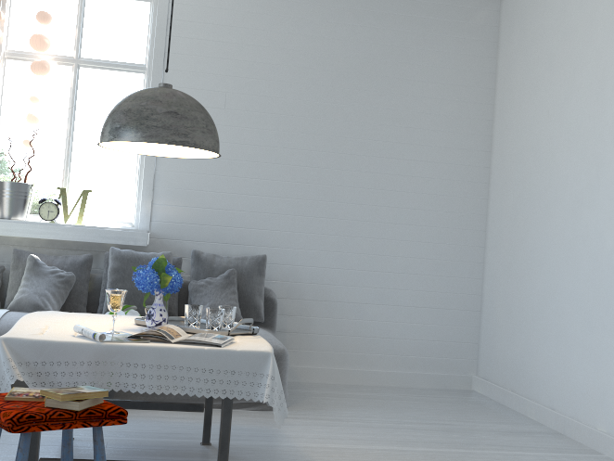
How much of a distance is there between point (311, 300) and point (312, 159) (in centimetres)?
127

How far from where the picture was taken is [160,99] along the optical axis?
3.83m

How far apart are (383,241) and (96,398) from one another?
481cm

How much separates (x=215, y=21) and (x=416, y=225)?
8.44 feet

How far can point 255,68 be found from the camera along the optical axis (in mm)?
7289

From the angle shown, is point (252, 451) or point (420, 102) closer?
point (252, 451)

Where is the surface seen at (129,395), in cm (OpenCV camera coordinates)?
(-123, 114, 572)

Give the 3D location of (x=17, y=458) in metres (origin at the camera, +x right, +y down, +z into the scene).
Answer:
(-0.95, 0.75, 2.71)

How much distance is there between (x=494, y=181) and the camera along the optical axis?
748 centimetres

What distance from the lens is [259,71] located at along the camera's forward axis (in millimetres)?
7293

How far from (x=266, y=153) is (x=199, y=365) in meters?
4.09

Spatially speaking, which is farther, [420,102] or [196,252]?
[420,102]

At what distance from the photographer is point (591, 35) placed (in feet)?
19.3

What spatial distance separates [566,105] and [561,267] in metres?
1.23

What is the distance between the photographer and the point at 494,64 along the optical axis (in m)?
7.65

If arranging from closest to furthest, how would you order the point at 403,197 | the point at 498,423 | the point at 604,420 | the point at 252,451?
the point at 252,451 → the point at 604,420 → the point at 498,423 → the point at 403,197

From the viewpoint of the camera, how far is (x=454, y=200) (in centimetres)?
757

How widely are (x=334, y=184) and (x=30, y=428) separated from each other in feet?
16.3

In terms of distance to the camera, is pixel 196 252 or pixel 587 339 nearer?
pixel 587 339

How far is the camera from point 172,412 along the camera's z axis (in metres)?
5.58

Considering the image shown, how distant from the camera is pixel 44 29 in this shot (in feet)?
23.2

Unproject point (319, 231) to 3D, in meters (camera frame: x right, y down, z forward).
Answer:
(0.11, 0.01, 7.37)

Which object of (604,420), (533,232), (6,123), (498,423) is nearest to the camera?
(604,420)
